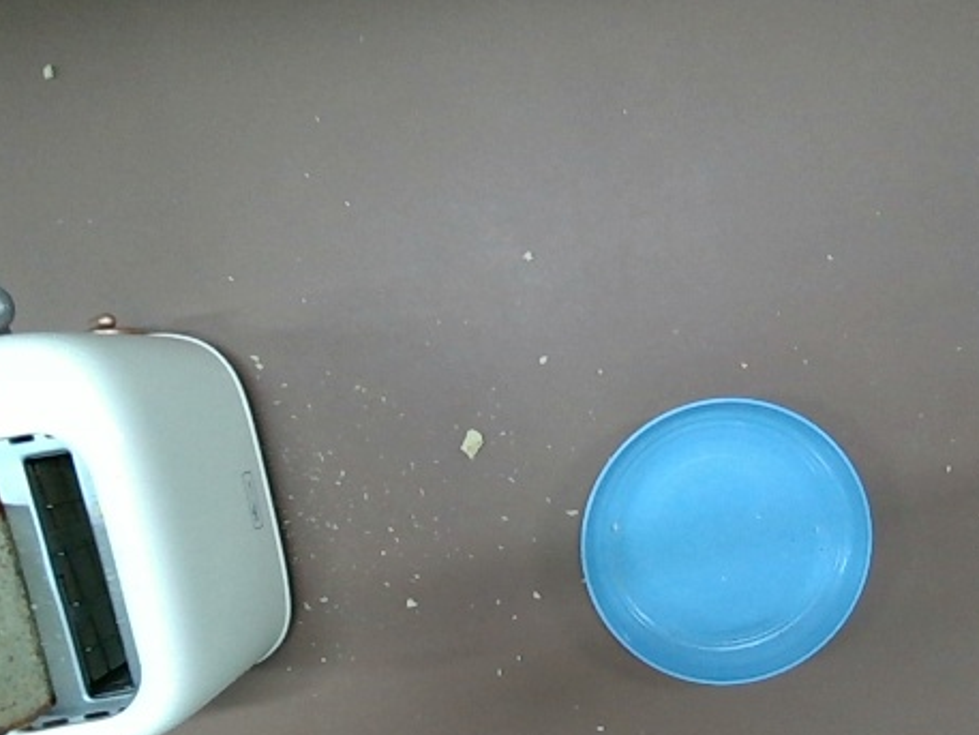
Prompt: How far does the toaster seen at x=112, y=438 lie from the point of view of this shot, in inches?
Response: ~16.1 inches.

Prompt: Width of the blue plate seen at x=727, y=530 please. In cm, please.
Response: ~19.9 centimeters.

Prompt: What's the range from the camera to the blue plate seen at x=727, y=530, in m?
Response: ~0.581 meters.

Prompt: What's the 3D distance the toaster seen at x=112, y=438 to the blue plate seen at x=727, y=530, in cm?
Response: ~37.6 centimeters.

